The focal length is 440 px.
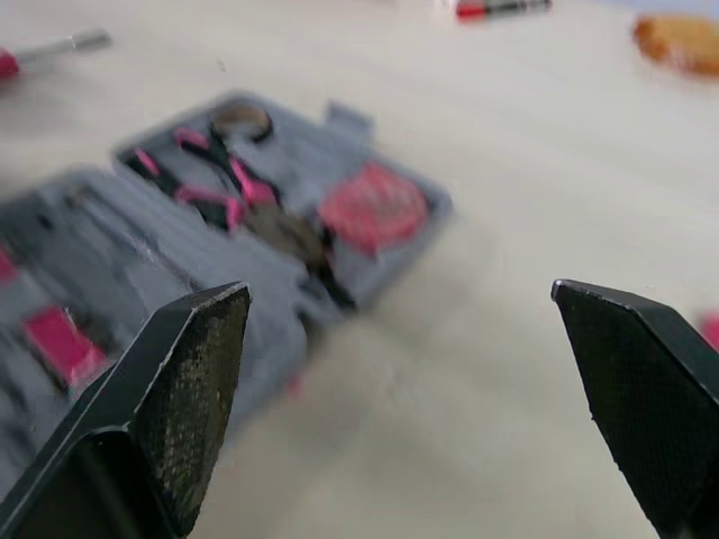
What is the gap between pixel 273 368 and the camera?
18.8 cm

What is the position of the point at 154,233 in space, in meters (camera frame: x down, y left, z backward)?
(-0.022, 0.114, -0.239)

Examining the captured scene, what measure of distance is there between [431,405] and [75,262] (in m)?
0.195

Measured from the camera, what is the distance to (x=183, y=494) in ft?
0.212

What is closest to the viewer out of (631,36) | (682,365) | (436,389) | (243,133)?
(682,365)

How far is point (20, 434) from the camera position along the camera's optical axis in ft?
0.535

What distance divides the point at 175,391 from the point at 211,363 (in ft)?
0.044

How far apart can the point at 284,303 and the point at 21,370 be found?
11.3 cm

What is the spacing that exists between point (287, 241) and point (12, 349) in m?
0.132

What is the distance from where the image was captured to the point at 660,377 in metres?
0.066

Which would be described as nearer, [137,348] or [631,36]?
[137,348]

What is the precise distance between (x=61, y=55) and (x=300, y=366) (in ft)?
1.384

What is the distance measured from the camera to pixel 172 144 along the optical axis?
295 millimetres

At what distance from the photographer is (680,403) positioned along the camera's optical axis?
0.062 m

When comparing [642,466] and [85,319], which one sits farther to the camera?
[85,319]

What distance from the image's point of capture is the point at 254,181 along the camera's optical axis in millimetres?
269

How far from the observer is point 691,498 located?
0.198 feet

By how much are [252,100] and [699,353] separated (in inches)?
12.91

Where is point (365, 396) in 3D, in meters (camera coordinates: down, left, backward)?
(0.056, -0.002, -0.195)

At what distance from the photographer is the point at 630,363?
0.073m

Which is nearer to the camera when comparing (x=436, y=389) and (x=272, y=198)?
(x=436, y=389)

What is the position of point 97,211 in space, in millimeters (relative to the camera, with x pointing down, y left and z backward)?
(-36, 154, -251)

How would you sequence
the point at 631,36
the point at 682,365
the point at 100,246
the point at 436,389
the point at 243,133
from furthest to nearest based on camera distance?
the point at 631,36, the point at 243,133, the point at 100,246, the point at 436,389, the point at 682,365
